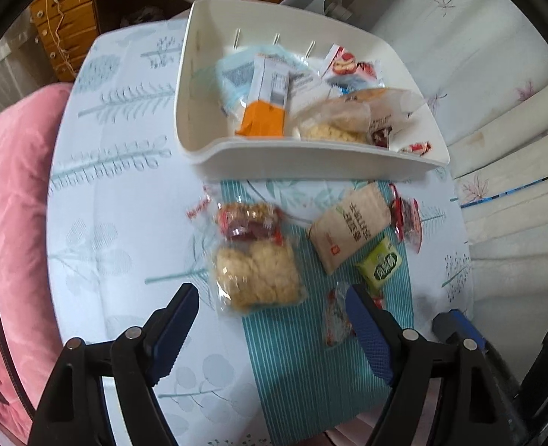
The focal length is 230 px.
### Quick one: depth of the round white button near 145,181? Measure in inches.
Round white button not found

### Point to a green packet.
378,265

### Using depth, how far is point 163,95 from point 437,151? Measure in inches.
About 14.0 inches

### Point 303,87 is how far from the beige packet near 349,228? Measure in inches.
About 6.9 inches

